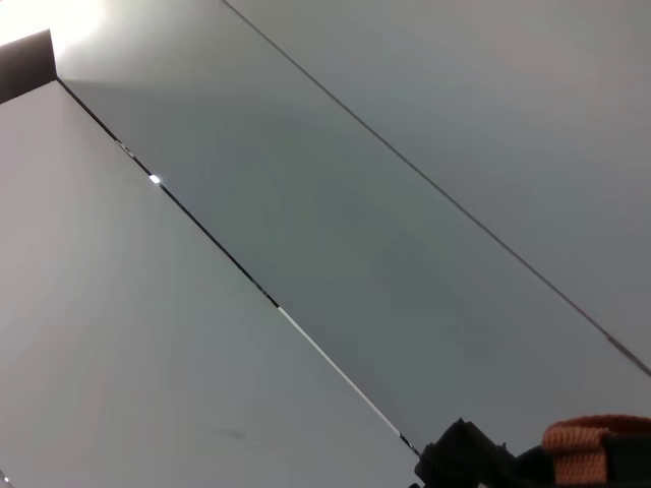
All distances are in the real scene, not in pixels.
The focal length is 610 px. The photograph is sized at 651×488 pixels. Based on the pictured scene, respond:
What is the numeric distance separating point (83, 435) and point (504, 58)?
26.09 inches

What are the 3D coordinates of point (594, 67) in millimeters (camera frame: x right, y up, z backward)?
(176, 120, -418)

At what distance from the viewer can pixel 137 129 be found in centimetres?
95.4

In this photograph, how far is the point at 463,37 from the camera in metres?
0.477

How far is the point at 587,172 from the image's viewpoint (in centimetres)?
46.2

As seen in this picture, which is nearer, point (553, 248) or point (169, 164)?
point (553, 248)

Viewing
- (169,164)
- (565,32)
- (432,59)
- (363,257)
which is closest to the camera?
(565,32)

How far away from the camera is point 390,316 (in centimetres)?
73.7

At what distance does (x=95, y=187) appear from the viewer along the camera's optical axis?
3.222 ft

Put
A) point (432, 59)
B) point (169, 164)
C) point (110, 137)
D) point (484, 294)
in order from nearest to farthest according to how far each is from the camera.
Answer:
1. point (432, 59)
2. point (484, 294)
3. point (169, 164)
4. point (110, 137)

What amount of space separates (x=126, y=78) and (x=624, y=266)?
0.714 m

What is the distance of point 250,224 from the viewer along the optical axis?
2.816 ft

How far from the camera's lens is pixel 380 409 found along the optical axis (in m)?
0.866

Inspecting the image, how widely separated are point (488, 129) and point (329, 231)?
277 mm

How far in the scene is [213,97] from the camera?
2.505 feet

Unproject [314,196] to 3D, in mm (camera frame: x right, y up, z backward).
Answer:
(-20, 57, -720)

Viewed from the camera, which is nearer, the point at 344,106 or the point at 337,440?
the point at 344,106

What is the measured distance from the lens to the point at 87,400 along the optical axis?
0.805 m

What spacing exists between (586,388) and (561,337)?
57mm

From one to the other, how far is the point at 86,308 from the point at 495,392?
563mm

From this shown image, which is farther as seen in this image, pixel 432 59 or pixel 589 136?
pixel 432 59

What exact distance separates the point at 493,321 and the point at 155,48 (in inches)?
21.38

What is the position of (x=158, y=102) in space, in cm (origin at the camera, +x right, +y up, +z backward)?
(-24.4, 20.1, -86.7)
